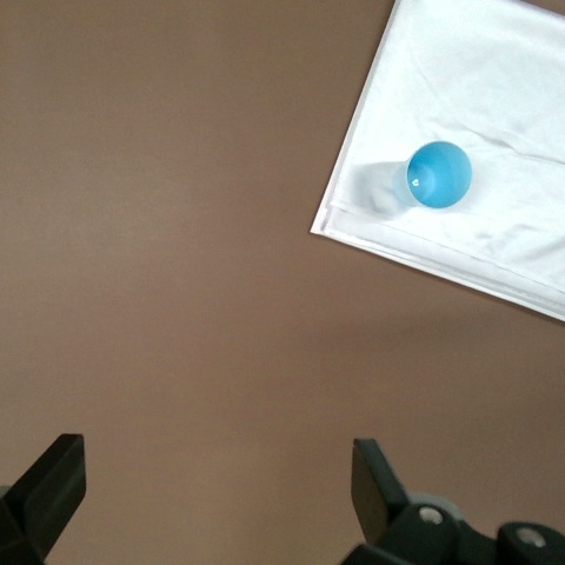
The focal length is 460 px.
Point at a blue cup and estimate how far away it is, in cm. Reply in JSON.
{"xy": [439, 170], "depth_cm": 54.8}
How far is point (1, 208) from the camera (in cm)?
61.3
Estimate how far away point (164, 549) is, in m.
0.67
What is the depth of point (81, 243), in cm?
61.5
